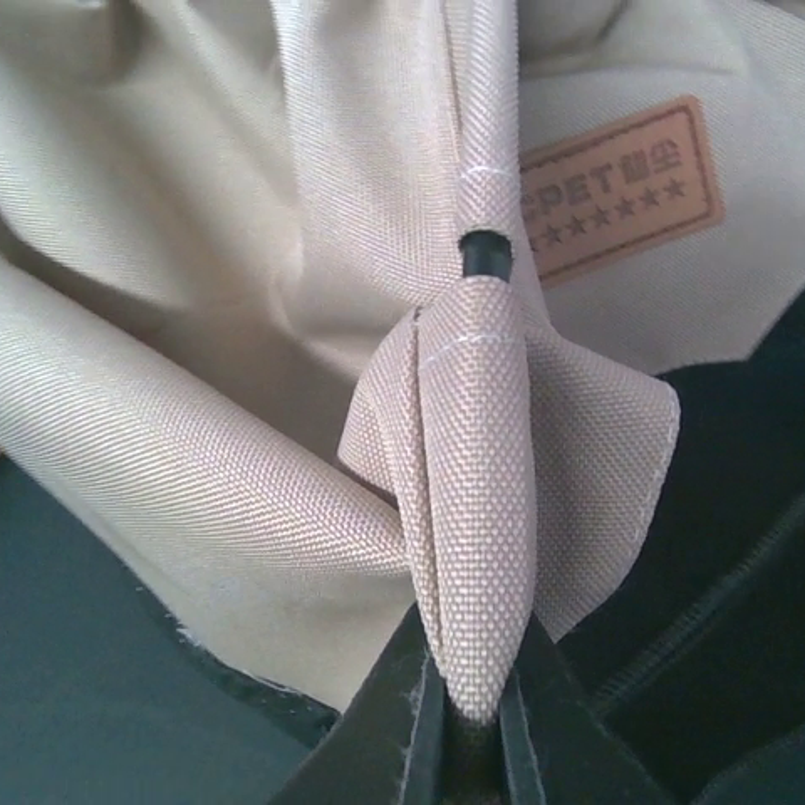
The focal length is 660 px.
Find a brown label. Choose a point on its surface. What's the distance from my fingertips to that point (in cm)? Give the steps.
Where the fingertips would meet: pixel (470, 633), depth ~ 9.6 cm
Brown label: pixel (623, 188), depth ~ 19.4 cm
Forward = object depth - fingertip depth = 19.4 - 9.6 = 9.8 cm
Right of the fingertips ~ 4.8 cm
Down from the fingertips ~ -9.7 cm
Straight-line distance = sqrt(forward**2 + right**2 + down**2) = sqrt(9.8**2 + 4.8**2 + (-9.7)**2) = 14.6 cm
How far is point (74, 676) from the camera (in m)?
0.299
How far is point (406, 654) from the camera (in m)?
0.073
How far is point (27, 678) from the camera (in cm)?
30.0
